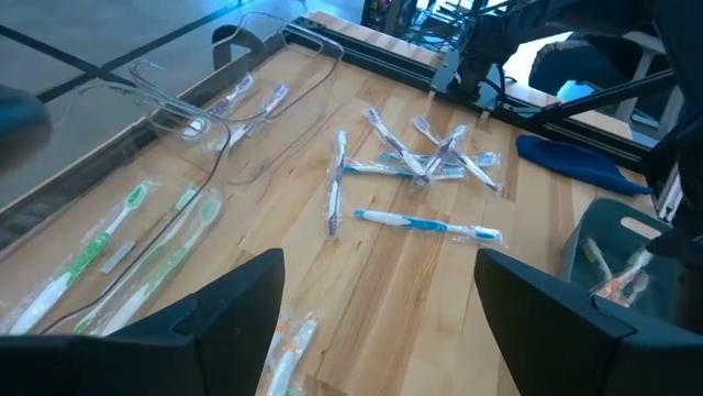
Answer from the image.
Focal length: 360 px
**Question:** vertical distance from gripper axis to the toothbrush @ (x=59, y=285) (end-effector frame), in centimeters? Tell me briefly.
**Answer:** Go 12.5 cm down.

**Question:** After going 12 cm forward, am I still short of the toothbrush @ (x=59, y=285)?
**Answer:** Yes

**Question:** how far left-right is the toothbrush @ (x=59, y=285) relative to the hand
I need it in centimeters. Tell me briefly.
**Answer:** I'd say 27.7 cm to the left.

